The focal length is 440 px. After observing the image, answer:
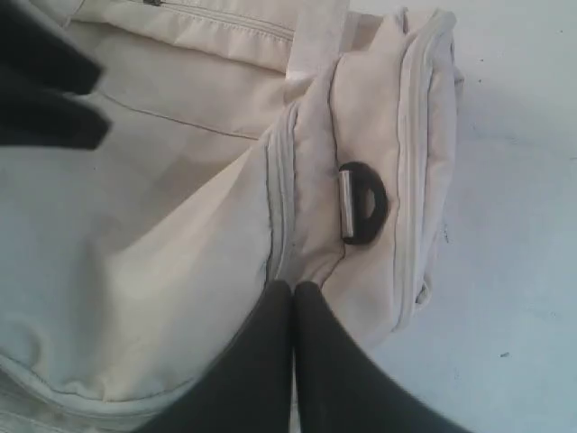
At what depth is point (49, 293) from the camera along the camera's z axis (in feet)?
1.038

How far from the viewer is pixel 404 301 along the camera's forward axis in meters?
0.232

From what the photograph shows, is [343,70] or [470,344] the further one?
[470,344]

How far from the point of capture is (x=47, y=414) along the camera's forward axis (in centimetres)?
27.6

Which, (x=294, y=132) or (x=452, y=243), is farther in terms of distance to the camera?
(x=452, y=243)

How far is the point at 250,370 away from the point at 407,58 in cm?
20.7

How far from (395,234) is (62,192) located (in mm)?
257

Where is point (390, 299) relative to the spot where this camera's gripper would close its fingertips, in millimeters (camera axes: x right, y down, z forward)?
(53, 21, 116)

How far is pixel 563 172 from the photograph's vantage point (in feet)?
1.313

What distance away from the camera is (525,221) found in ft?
1.280

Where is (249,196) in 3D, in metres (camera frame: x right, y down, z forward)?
(-0.023, 0.000, 0.266)

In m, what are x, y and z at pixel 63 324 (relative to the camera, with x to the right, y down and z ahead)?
(-0.153, 0.087, 0.306)

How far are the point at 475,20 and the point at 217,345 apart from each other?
401 millimetres

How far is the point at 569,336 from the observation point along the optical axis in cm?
36.0

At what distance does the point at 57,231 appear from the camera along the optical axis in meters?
0.336

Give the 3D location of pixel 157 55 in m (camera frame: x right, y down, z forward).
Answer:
(-0.111, -0.121, 0.381)

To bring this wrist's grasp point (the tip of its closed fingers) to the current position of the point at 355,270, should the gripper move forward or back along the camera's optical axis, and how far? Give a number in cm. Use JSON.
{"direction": "forward", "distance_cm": 12.9}

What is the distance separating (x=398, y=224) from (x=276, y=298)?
0.148 m

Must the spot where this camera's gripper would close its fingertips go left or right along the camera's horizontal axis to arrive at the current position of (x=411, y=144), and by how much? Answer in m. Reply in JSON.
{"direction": "right", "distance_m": 0.063}

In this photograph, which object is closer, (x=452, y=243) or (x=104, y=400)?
(x=104, y=400)

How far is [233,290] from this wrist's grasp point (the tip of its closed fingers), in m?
0.142

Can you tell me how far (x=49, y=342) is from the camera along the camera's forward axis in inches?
11.64

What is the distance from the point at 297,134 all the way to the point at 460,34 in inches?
10.85

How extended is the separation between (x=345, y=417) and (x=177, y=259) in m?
0.226

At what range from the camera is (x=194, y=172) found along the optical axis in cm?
35.1
